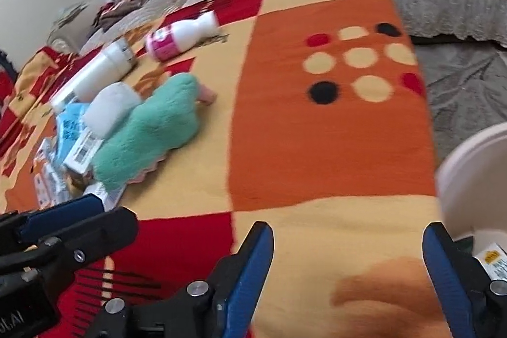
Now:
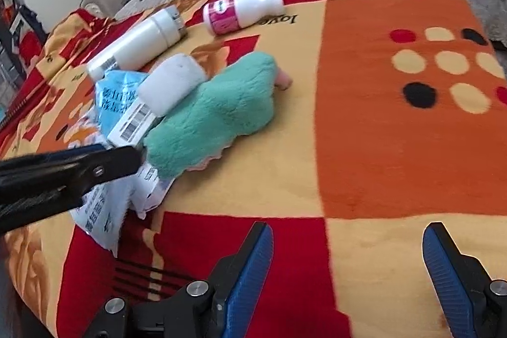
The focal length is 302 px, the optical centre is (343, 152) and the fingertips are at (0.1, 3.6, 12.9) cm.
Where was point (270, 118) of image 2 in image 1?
[195, 130]
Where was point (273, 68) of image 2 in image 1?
[194, 86]
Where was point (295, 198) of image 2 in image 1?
[210, 197]
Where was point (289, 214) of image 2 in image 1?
[203, 212]
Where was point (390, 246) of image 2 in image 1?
[285, 231]
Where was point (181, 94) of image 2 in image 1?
[116, 117]
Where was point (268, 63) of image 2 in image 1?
[187, 82]
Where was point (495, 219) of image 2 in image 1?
[389, 199]
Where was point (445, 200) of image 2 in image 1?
[339, 185]
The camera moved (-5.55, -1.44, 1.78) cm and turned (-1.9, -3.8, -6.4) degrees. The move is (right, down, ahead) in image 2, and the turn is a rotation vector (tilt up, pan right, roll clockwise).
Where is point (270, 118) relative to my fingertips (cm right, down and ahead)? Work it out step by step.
In image 1: (195, 130)
Lens distortion: too large to triangulate
Depth by eye ≈ 23.9 cm
Right of the camera ≈ -5.9 cm
Down from the camera ≈ -2.8 cm
From the fingertips = (right, down, depth) − fingertips = (-5.9, -2.8, 23.9) − (0.1, 3.6, 12.9) = (-6.0, -6.4, 11.0) cm
Would closing now pinch that exact spot? no
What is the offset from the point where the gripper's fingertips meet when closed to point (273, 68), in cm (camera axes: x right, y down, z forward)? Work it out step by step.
In image 1: (194, 86)
Lens distortion: too large to triangulate
Depth by eye ≈ 23.4 cm
Right of the camera ≈ -5.7 cm
Down from the camera ≈ -6.9 cm
From the fingertips = (right, down, depth) − fingertips = (-5.7, -6.9, 23.4) − (0.1, 3.6, 12.9) = (-5.8, -10.5, 10.5) cm
Would closing now pinch that exact spot? no
